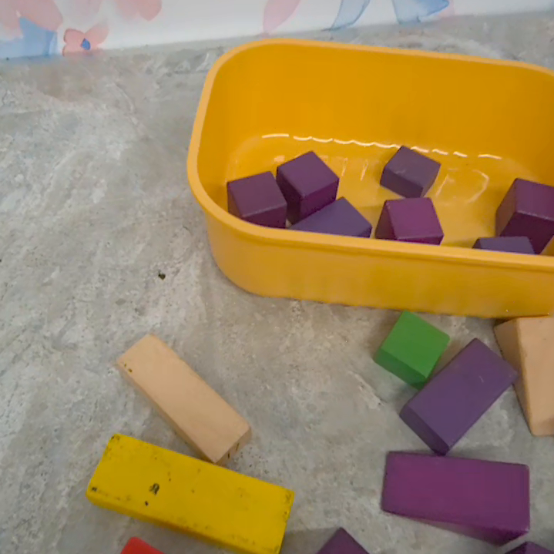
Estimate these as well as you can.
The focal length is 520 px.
The yellow storage bin @ (507,120) stays where it is. Does the yellow bar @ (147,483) need to be moved left or right to reach it? Format: JSON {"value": "right"}
Would carrying the yellow storage bin @ (507,120) to the yellow bar move it farther from the camera or closer to the camera? Format: JSON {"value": "closer"}
Going by the picture alone, is the yellow storage bin @ (507,120) up or down from the yellow bar? One word. Format: JSON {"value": "up"}
